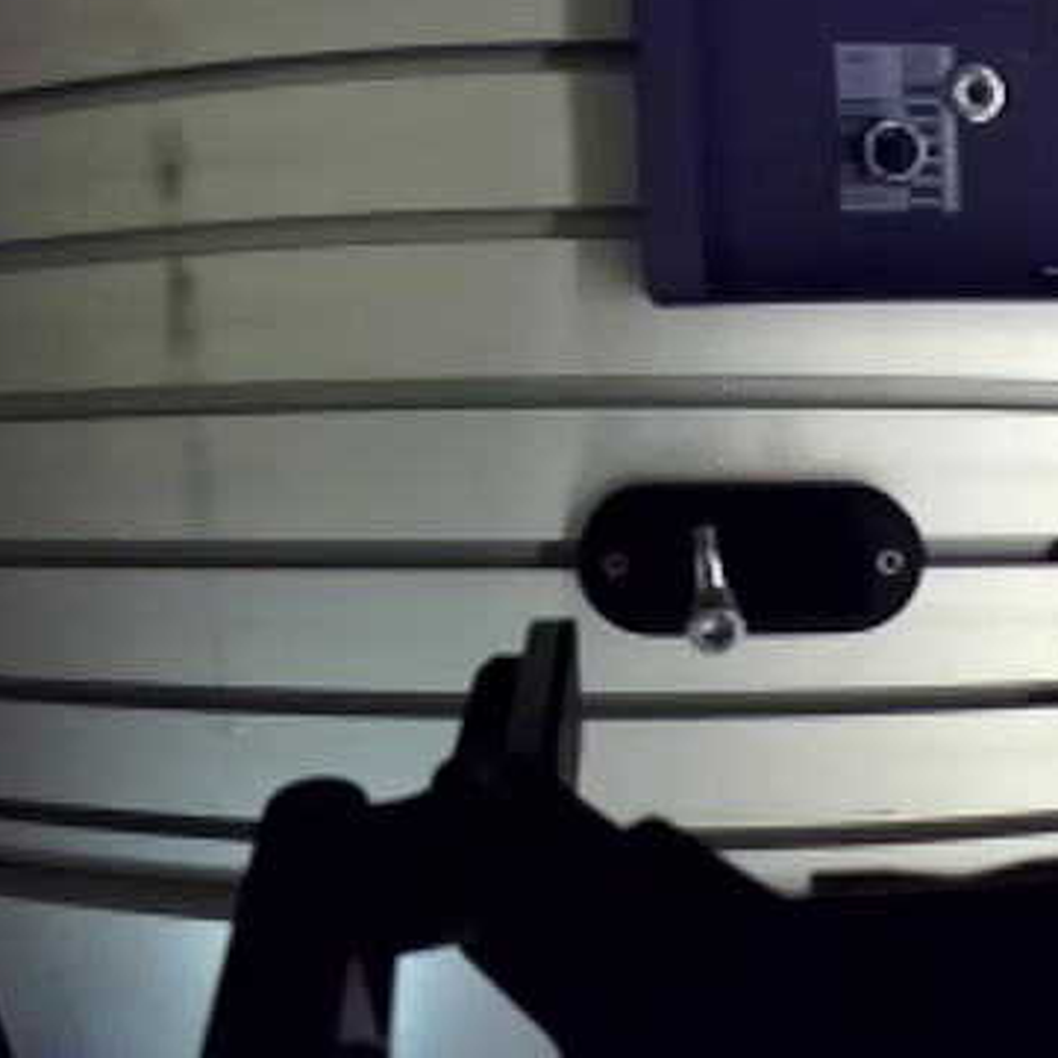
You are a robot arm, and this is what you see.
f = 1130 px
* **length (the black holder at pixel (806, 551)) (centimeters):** 10.5
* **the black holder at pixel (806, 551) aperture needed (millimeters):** 45
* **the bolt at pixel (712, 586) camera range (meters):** 0.302
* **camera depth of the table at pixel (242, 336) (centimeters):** 32.4
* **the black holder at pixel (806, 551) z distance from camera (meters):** 0.332
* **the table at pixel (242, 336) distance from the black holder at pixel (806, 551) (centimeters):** 18.2
